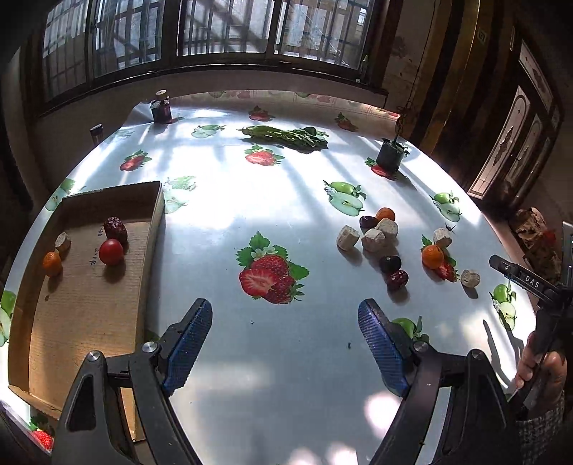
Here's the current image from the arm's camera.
Operator: Is the point at (170, 153) farther from the camera than the point at (236, 238)? (Y/N)
Robot: Y.
Operator: nearer the camera? the point at (227, 138) or the point at (197, 264)
Robot: point at (197, 264)
Operator: Checking: how far is the point at (269, 217) from my camera right now, in mm? Roughly is fine.
Robot: 290
Operator: Would you say the point at (334, 355) is behind the point at (226, 104), depth-wise, from the camera's view? (Y/N)
Robot: N.
Operator: Estimate the real-world distance between the point at (236, 238) and the point at (227, 138). (in mm) Roughly is fine.
Robot: 299
Operator: Any idea how far the point at (226, 104) is from the point at (170, 153), in mm? Roughly is fine.
Robot: 306
